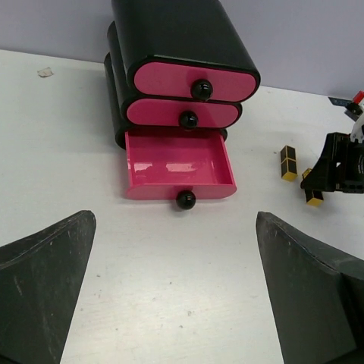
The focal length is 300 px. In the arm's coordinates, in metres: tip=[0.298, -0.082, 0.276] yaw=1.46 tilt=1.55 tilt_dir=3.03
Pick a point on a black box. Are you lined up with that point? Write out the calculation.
Black box: pixel (176, 31)
Going straight down, the gripper lands at: (108, 329)
Offset right in the image ≈ 0.009 m
Offset up in the image ≈ 0.331 m
Image right, in the arm's axes = (cos(yaw), sin(yaw)) = (cos(1.46), sin(1.46)) = (0.111, 0.994)
Image up, in the arm's axes = (-sin(yaw), cos(yaw)) = (-0.994, 0.111)
Move = offset right × image right + offset up × image up = 0.009 × (0.111, 0.994) + 0.331 × (-0.994, 0.111) = (-0.328, 0.046) m
Goal = tip + move = (0.298, -0.082) + (-0.328, 0.046) = (-0.030, -0.036) m
Length of the move = √((-0.328)² + 0.046²) = 0.331 m
Lined up (within 0.02 m)? 0.331 ≥ 0.02, so no
